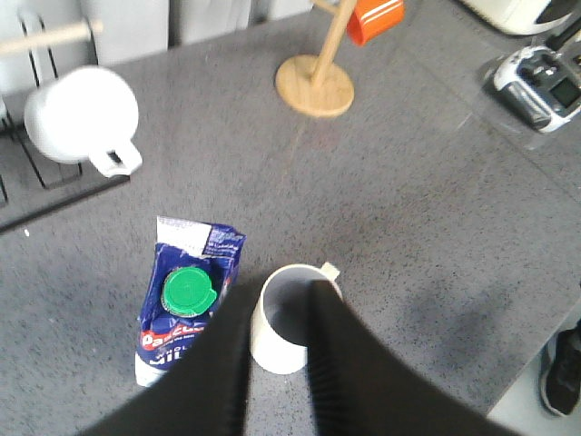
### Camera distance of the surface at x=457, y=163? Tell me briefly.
The estimated depth of the surface at x=457, y=163 from the camera is 702 mm.

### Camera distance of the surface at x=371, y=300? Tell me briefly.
The estimated depth of the surface at x=371, y=300 from the camera is 539 mm.

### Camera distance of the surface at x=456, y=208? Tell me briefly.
The estimated depth of the surface at x=456, y=208 from the camera is 649 mm.

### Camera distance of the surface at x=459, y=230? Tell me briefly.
The estimated depth of the surface at x=459, y=230 from the camera is 627 mm.

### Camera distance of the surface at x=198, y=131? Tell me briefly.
The estimated depth of the surface at x=198, y=131 from the camera is 636 mm.

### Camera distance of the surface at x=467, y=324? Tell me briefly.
The estimated depth of the surface at x=467, y=324 from the camera is 546 mm.

